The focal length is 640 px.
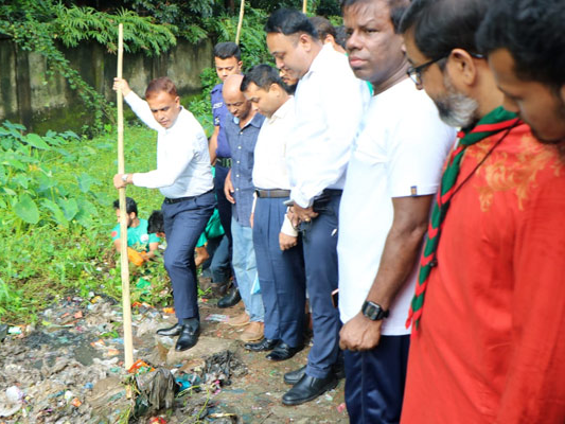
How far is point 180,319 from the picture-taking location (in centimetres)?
429

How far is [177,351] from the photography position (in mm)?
4098

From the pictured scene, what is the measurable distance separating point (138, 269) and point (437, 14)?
3.97 meters

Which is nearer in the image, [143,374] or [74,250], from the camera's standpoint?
[143,374]

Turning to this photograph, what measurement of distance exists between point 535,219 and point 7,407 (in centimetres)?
320

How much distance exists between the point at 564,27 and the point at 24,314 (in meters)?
4.18

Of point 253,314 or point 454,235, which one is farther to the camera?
point 253,314

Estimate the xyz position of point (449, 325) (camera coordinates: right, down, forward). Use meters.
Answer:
(0.40, 0.27, 1.52)

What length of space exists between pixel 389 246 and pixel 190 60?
35.3 ft

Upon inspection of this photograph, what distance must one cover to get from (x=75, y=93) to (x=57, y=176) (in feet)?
10.5

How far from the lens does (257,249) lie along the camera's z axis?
3845 millimetres

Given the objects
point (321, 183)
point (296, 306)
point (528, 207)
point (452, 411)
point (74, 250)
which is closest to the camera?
point (528, 207)

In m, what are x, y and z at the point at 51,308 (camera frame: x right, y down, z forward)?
(-1.68, 0.71, 4.56)

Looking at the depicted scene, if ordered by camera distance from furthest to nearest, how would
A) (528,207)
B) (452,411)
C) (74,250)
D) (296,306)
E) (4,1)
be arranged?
(4,1) → (74,250) → (296,306) → (452,411) → (528,207)

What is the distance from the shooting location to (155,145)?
9.07 metres

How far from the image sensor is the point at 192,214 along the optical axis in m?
4.28

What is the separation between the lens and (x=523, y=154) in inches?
52.4

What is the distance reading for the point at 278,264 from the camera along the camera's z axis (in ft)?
12.2

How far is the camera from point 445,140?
1946mm

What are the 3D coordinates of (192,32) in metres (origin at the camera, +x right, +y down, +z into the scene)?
(-1.68, -3.34, 11.77)

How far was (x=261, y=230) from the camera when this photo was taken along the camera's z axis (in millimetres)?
3754

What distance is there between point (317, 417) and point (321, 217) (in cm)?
102

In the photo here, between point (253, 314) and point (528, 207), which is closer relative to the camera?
point (528, 207)
